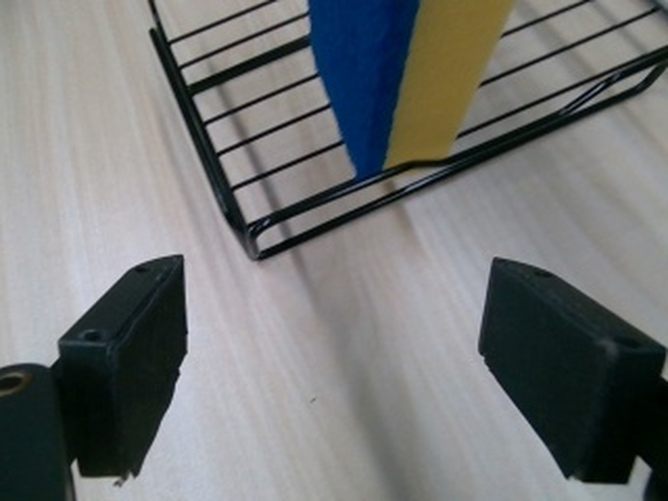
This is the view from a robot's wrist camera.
Input: How far into the scene is the spot at (113, 368), counting from the camera?
Output: About 0.063 m.
Input: Is the camera more than 0.1 m away from the spot at (103, 122)? (Y/N)
Output: Y.
Input: Is the spot at (59, 383) less than 0.11 m away from where the picture was taken? (Y/N)
Output: Y.
Input: Depth of the spot at (451, 303) from the viewer?
Output: About 0.191 m.
Input: Depth estimate for the spot at (264, 341), please.
Output: About 0.187 m.
Input: Camera distance of the spot at (635, 301)?
Output: About 0.188 m.
Input: What's the distance from my viewpoint to the spot at (245, 412)?
Output: About 0.177 m.
